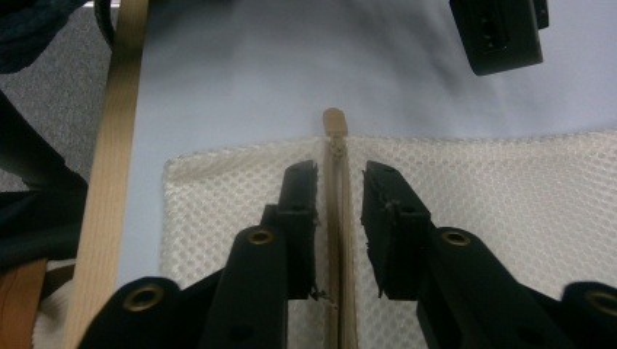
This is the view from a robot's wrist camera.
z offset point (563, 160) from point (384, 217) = 3 inches
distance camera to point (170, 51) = 7 inches
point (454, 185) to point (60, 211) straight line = 11 inches
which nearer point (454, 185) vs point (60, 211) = Point (454, 185)
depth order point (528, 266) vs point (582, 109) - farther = Point (582, 109)
